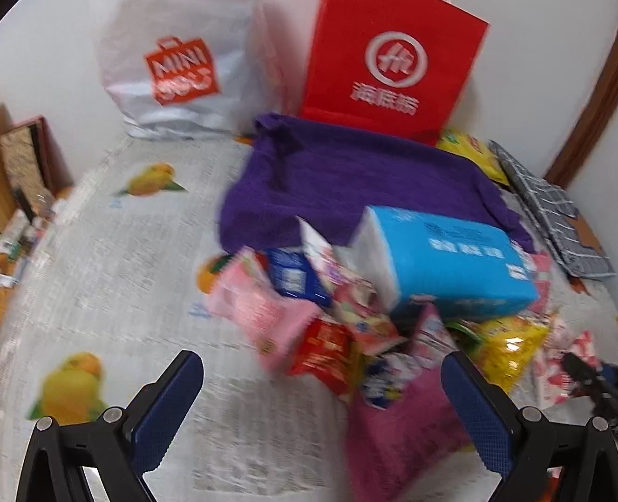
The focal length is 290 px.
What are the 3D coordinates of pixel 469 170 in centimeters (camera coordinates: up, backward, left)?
(13.5, -40.0, -25.6)

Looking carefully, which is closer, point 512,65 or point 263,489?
point 263,489

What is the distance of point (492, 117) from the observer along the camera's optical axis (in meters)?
0.477

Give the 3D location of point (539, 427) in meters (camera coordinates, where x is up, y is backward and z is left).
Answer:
(-0.047, -0.048, -0.063)

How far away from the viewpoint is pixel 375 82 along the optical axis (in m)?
0.348

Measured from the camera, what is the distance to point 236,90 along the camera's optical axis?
31.6cm

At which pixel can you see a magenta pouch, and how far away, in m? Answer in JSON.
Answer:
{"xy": [403, 433], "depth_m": 0.112}

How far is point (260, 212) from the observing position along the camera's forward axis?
0.223 meters

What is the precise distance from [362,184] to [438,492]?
1.054 ft

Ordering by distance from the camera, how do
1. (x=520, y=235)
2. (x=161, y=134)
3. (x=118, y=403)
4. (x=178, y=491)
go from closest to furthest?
(x=178, y=491)
(x=118, y=403)
(x=520, y=235)
(x=161, y=134)

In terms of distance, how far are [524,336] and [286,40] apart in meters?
0.500

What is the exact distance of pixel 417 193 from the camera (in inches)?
13.81

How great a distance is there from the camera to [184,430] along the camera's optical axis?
0.133 meters

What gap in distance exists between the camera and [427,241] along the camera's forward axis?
0.196m

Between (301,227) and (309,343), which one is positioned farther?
(301,227)

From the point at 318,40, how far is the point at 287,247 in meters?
0.285

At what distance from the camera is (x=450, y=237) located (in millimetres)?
205

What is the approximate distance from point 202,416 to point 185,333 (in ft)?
0.196
